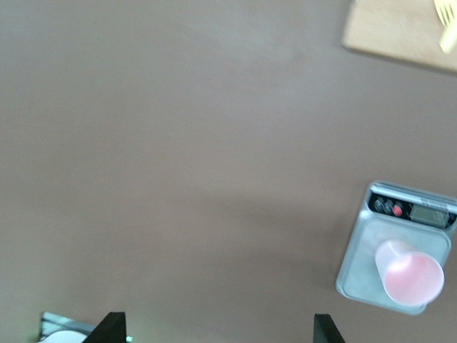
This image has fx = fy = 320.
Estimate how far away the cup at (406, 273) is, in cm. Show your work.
True size ~ 7.3 cm
Edges: (392, 299), (419, 251)
Apparent size = sqrt((419 - 392)**2 + (299 - 251)**2) = 55 px
Depth = focal length * true size / apparent size = 320 * 7.3 / 55 = 42.5 cm
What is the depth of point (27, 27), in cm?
51.3
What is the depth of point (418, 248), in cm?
49.3
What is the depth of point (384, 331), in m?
0.57
